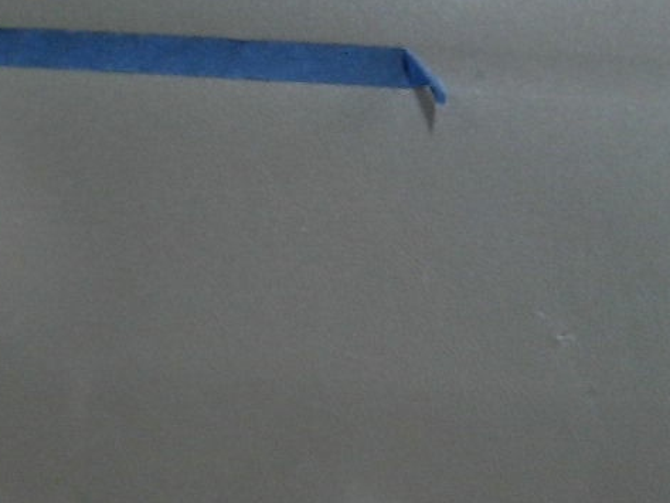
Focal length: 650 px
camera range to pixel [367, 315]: 16.6 cm
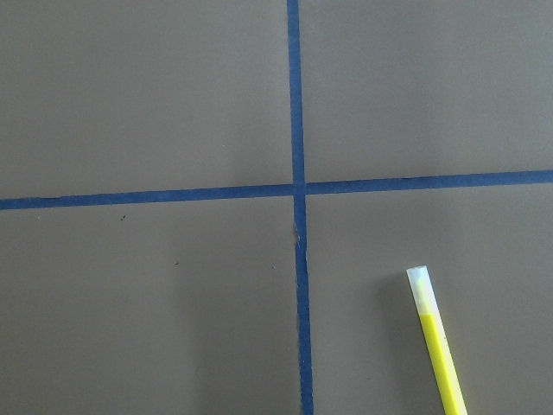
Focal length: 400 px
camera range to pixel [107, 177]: 36.6 cm
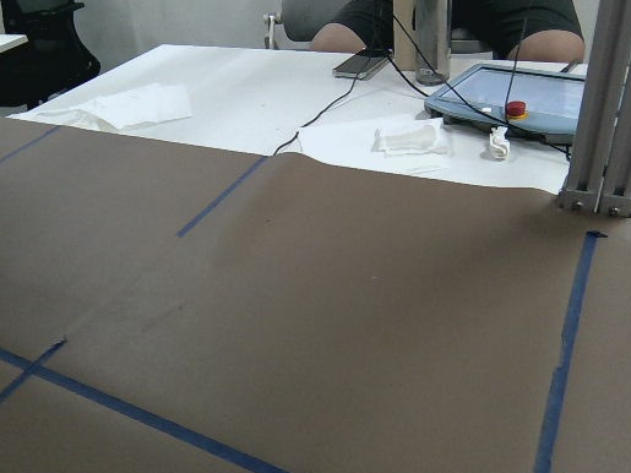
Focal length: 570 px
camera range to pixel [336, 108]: 109.9 cm
